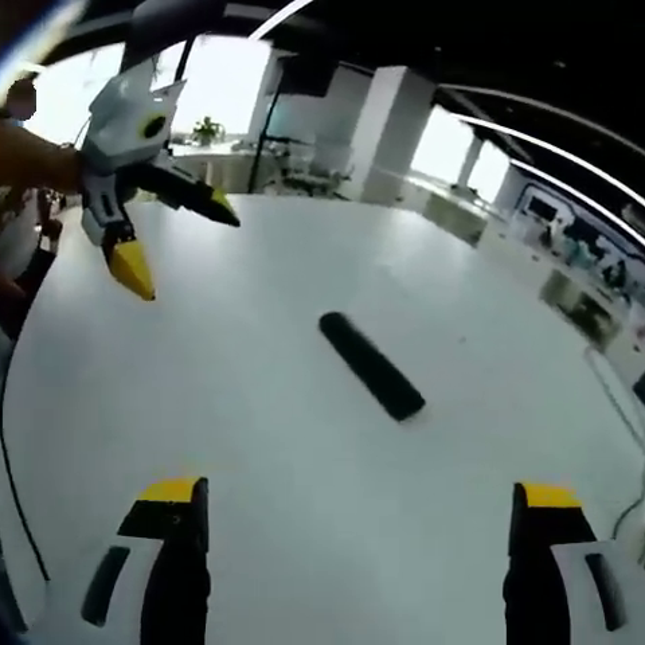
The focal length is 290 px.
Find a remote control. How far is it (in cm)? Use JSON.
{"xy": [371, 364], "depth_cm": 29.2}
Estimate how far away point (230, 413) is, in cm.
21.1
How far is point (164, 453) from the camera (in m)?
0.163
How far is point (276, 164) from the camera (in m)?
1.852
